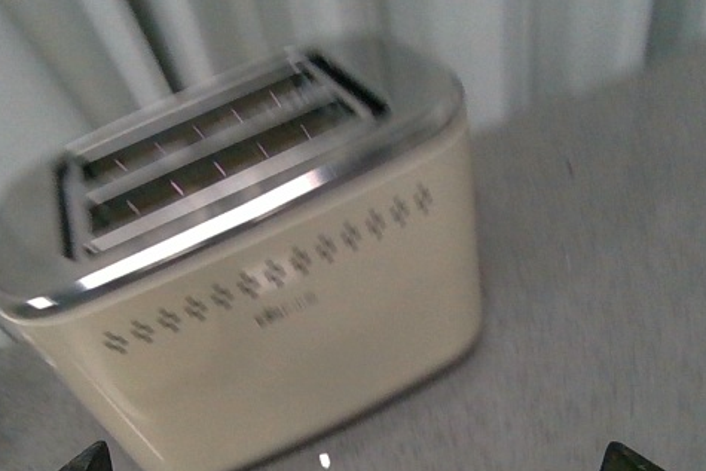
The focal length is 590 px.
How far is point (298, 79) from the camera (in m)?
0.350
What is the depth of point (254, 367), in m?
0.309
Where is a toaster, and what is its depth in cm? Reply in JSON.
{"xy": [241, 265], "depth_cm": 26.3}
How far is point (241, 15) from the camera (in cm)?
49.1
